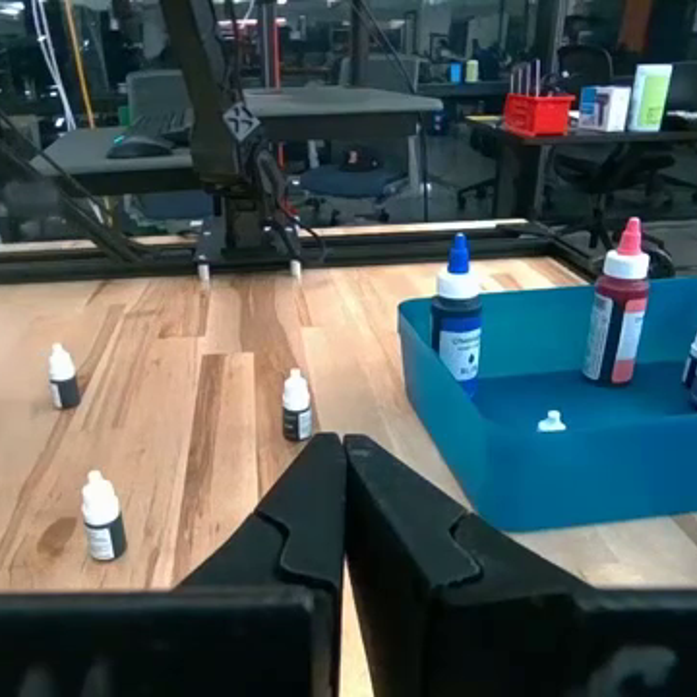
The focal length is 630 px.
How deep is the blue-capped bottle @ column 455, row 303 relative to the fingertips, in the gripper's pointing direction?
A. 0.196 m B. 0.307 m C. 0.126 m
B. 0.307 m
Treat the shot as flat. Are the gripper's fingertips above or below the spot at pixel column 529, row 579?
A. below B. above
B. above
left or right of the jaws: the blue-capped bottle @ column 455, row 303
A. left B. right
B. right
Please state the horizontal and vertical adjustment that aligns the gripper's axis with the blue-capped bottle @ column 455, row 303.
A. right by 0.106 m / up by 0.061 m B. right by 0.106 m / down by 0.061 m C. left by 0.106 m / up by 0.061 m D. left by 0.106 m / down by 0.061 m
B. right by 0.106 m / down by 0.061 m
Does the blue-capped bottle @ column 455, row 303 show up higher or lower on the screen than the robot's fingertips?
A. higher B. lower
A. higher
